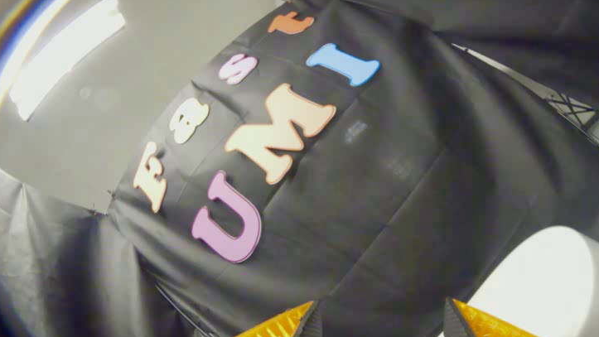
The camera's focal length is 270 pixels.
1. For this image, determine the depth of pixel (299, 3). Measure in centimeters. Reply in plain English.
In this image, the depth of pixel (299, 3) is roughly 125.3 cm.
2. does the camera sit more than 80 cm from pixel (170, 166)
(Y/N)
Y.
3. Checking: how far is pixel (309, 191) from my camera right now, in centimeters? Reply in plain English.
The camera sees pixel (309, 191) at a depth of 87.1 cm.
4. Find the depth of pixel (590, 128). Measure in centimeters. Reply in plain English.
Pixel (590, 128) appears at a camera distance of 65.3 cm.
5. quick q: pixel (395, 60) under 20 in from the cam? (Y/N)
N.
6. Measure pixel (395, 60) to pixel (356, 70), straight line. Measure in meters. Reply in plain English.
As the crow flies, pixel (395, 60) to pixel (356, 70) is 0.157 m.
